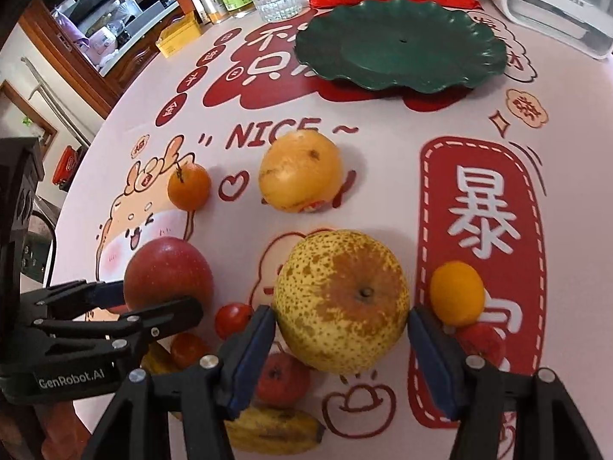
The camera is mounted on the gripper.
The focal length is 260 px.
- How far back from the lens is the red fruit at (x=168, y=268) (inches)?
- 5.1 inches.
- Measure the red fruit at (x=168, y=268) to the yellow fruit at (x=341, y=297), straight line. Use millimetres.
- 106 millimetres.
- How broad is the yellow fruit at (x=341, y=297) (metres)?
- 0.062 metres.
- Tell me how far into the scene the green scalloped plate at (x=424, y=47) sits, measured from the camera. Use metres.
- 0.222 metres.
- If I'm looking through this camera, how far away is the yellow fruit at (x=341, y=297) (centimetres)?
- 10.4 centimetres.
